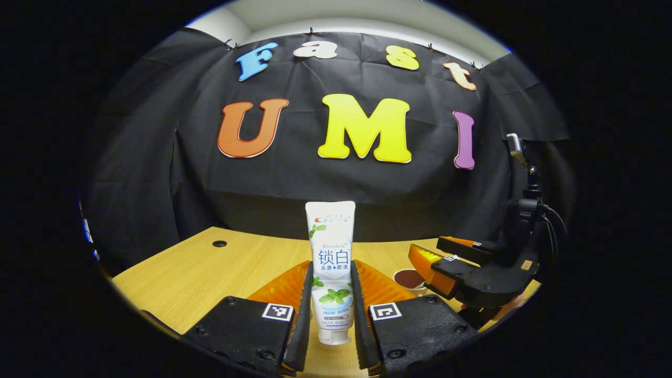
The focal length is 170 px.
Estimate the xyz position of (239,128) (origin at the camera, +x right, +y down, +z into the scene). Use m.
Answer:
(-0.366, -0.288, 0.525)

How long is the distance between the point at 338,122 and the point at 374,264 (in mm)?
559

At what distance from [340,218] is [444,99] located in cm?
87.1

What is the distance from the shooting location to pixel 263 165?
0.55 meters

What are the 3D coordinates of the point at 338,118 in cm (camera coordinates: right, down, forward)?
(1.5, -31.9, 57.0)

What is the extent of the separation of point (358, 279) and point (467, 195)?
0.85 metres

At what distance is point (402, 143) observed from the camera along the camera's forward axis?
1.945 ft

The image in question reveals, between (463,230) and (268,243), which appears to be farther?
(463,230)

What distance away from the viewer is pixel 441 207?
0.66 meters

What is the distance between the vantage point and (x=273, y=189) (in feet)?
1.84

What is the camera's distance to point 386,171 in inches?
23.76

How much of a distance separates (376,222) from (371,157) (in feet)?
0.92

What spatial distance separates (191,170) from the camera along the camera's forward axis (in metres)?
0.50

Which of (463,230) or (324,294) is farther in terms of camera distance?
(463,230)

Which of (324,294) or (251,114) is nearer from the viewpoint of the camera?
(324,294)

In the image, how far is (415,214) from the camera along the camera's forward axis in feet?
2.11

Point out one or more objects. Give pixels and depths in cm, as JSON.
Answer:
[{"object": "light wooden desktop", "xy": [221, 268], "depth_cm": 33.9}]

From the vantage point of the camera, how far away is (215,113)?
0.50 meters
